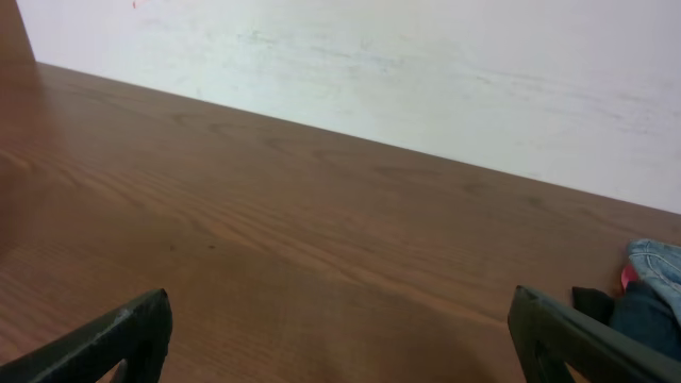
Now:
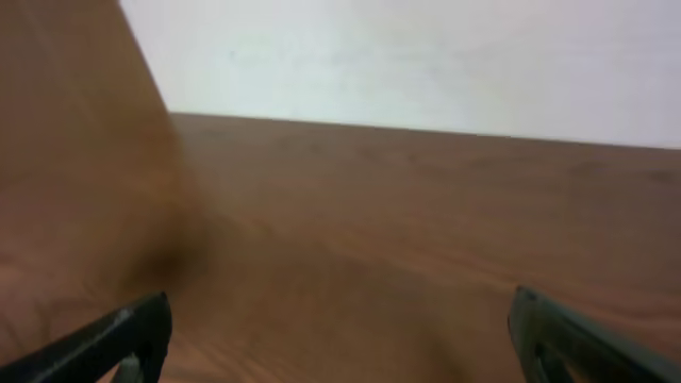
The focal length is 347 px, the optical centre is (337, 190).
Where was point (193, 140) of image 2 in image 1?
[61, 97]
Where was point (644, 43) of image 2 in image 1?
[532, 82]
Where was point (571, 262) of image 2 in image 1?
[461, 266]
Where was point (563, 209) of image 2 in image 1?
[456, 218]
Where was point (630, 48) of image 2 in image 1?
[522, 85]
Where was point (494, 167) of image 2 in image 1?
[397, 174]
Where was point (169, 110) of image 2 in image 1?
[37, 59]
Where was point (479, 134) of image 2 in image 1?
[387, 144]
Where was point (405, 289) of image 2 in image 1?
[291, 282]
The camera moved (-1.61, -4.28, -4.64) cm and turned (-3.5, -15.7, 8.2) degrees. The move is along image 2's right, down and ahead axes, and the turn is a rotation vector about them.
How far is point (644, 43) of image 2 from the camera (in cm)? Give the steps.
In image 1: (532, 82)
Lens distortion: small
Without the rotation = (532, 82) rotated by (3.5, 15.7, -8.2) degrees = (666, -12)
Shift in y = -12 - 43 = -55 px
Pixels from centre = -12 - 190 = -202 px
Depth = (focal length * move down - pixels from centre * move ahead) / shift = (347 * (-4.28) - (-202) * (-4.64)) / (-55) = (-1485.16 - 937.28) / (-55) = -2422.44 / (-55) = 44.0 cm
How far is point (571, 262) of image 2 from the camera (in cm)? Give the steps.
In image 1: (461, 266)
Lens distortion: small
Without the rotation = (461, 266) rotated by (3.5, 15.7, -8.2) degrees = (591, 226)
Shift in y = 226 - 262 = -36 px
Pixels from centre = 226 - 190 = 36 px
Depth = (focal length * move down - pixels from centre * move ahead) / shift = (347 * (-4.28) - 36 * (-4.64)) / (-36) = (-1485.16 - (-167.04)) / (-36) = -1318.12 / (-36) = 36.6 cm
